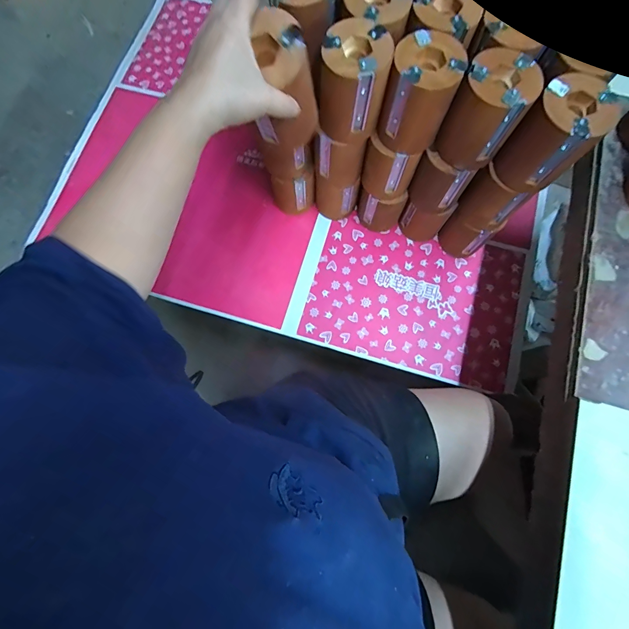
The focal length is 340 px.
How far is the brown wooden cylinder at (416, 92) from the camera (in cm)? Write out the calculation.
Edge pixels: (437, 31), (407, 154)
Actual size ≈ 15.5 cm
Size in the image = sqrt((437 - 407)^2 + (154 - 31)^2) = 127 px
Depth = focal length * actual size / size in the image = 340 * 15.5 / 127 = 41.5 cm
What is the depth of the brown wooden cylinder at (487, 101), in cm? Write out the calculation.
Edge pixels: (524, 53), (443, 161)
Actual size ≈ 16.2 cm
Size in the image = sqrt((524 - 443)^2 + (161 - 53)^2) = 135 px
Depth = focal length * actual size / size in the image = 340 * 16.2 / 135 = 40.8 cm
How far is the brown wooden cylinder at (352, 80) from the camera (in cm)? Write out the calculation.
Edge pixels: (367, 18), (336, 141)
Actual size ≈ 15.8 cm
Size in the image = sqrt((367 - 336)^2 + (141 - 18)^2) = 127 px
Depth = focal length * actual size / size in the image = 340 * 15.8 / 127 = 42.3 cm
